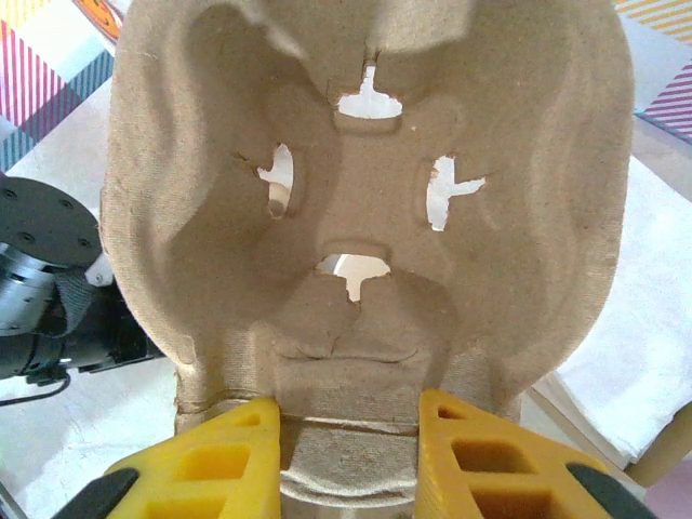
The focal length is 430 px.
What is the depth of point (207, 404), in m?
0.093
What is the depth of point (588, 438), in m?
0.342
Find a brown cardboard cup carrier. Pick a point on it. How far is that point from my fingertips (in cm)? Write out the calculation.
Where the fingertips would meet: pixel (347, 421), depth ≈ 9.3 cm
Brown cardboard cup carrier: pixel (513, 89), depth ≈ 9.8 cm
Ahead = object depth − fingertip depth = 9.8 − 9.3 = 0.5 cm
Right of the fingertips ≈ 3.8 cm
Down from the fingertips ≈ -7.5 cm
Straight-line distance = √(ahead² + right² + down²) = √(0.5² + 3.8² + (-7.5)²) = 8.4 cm
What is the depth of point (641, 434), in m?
0.341
